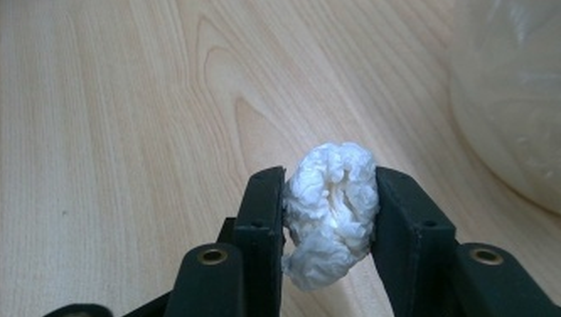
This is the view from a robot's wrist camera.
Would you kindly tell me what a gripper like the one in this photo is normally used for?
Grasping and moving objects.
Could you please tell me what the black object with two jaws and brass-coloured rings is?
It is a robotic or hand-held gripper.
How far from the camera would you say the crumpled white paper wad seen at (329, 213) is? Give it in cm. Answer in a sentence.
The depth is 9.2 centimetres.
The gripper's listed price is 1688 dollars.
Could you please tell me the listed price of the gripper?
1688 dollars.
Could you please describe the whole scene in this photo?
A black two-fingered gripper is holding a crumpled white wad that looks like paper or tissue. Below it is a light surface with a wood grain pattern, and part of a pale, rounded container is visible at the right edge.
